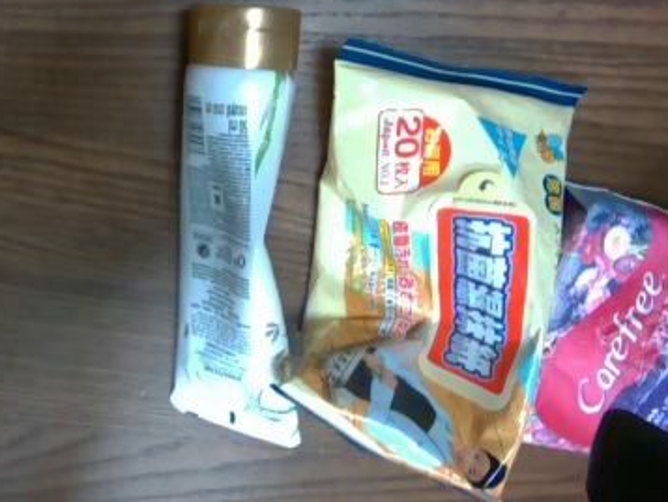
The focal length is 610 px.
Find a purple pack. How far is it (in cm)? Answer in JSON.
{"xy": [642, 330], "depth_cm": 29.0}
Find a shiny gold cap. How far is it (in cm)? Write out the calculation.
Pixel: (242, 34)
Edges: (238, 68), (243, 7)
Apparent size = √((243 - 238)² + (68 - 7)²) = 61 px
Real size ≈ 2.4 cm
Distance = focal length · real size / apparent size = 610 · 2.4 / 61 = 24.0 cm
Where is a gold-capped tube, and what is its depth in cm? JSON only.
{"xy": [231, 229], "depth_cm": 26.7}
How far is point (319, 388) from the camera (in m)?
0.270
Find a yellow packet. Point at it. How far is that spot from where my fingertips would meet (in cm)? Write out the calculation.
Where the fingertips would meet: pixel (253, 443), depth ≈ 9.5 cm
Yellow packet: pixel (436, 265), depth ≈ 28.8 cm
Ahead = object depth - fingertip depth = 28.8 - 9.5 = 19.3 cm
Right of the fingertips ≈ 8.5 cm
Down from the fingertips ≈ -1.7 cm
Straight-line distance = √(ahead² + right² + down²) = √(19.3² + 8.5² + (-1.7)²) = 21.2 cm
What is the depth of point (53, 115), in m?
0.291
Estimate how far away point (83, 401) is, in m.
0.336
